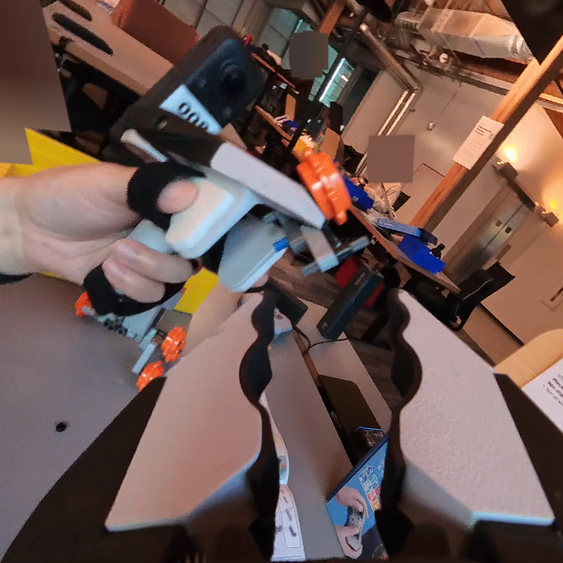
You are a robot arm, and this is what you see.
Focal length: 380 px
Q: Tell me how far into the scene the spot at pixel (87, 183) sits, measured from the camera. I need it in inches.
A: 9.1 in.
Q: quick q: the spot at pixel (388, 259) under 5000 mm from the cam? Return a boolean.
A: True
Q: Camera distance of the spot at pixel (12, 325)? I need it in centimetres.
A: 45.1 cm.
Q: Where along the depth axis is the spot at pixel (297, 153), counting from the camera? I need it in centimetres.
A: 386.7 cm.
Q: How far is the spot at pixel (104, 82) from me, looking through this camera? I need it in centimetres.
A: 157.0 cm.
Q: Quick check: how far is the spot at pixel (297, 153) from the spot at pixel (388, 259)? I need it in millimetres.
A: 1791 mm.
